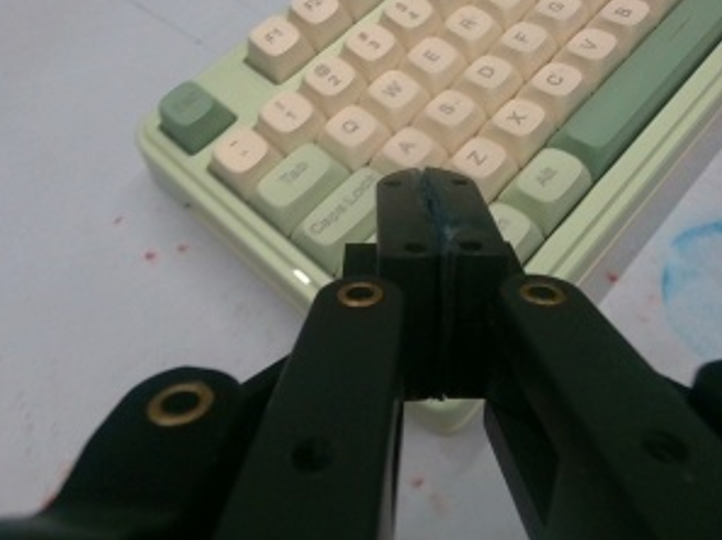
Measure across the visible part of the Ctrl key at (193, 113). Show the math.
True size ≈ 1.8 cm
Edges: (171, 137), (210, 97)
Size in the image = sqrt((210 - 171)^2 + (137 - 97)^2) = 56 px
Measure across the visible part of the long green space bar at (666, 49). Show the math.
True size ≈ 1.8 cm
Edges: (649, 34), (691, 71)
Size in the image = sqrt((691 - 649)^2 + (71 - 34)^2) = 56 px
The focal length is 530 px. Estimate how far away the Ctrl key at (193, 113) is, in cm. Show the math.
Depth = focal length * true size / size in the image = 530 * 1.8 / 56 = 17.0 cm
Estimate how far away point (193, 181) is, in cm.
16.5
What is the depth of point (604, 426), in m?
0.05
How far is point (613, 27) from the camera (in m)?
0.17
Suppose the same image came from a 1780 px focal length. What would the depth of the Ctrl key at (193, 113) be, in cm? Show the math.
Depth = focal length * true size / size in the image = 1780 * 1.8 / 56 = 57.2 cm
